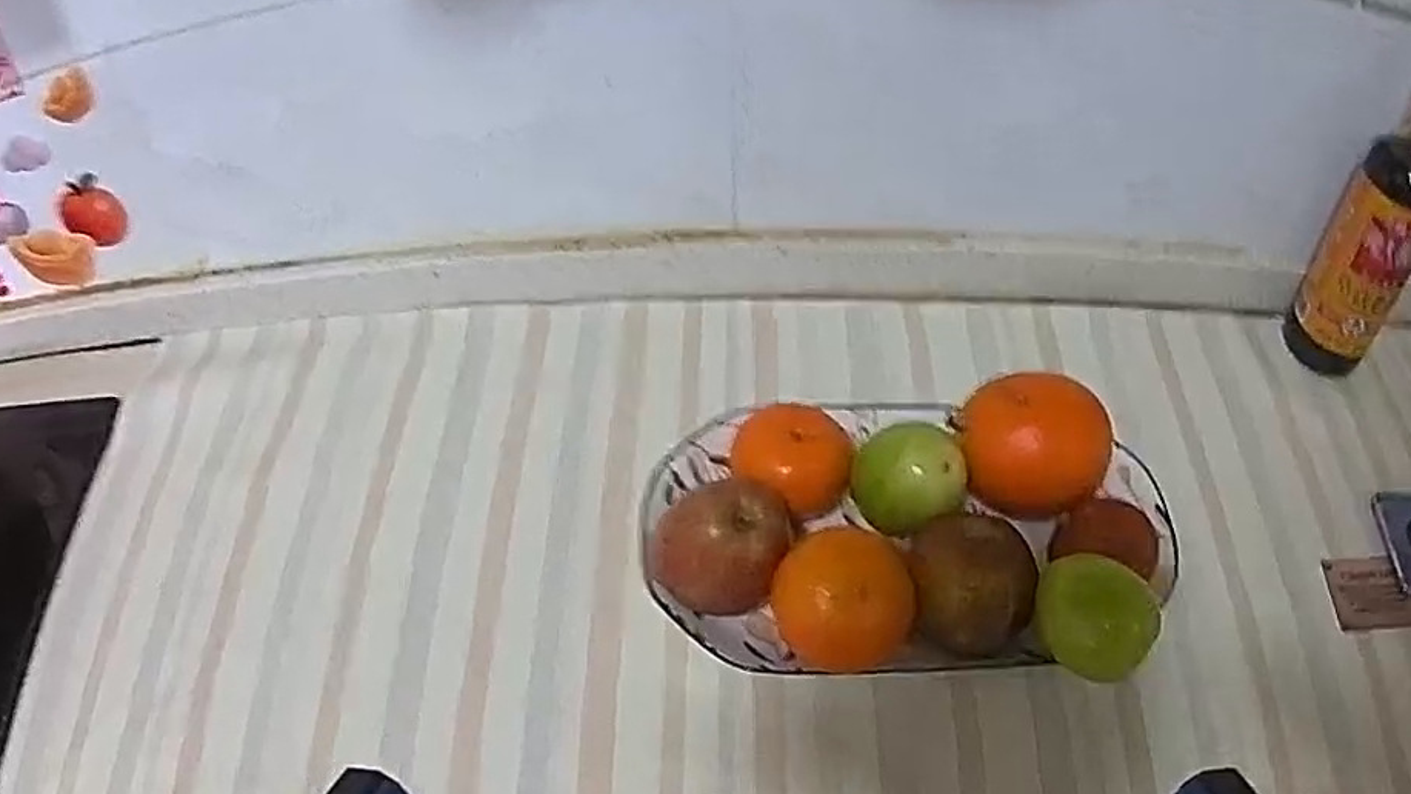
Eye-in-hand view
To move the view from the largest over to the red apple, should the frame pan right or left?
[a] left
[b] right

a

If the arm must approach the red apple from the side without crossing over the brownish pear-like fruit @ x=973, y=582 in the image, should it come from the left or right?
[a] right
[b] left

b

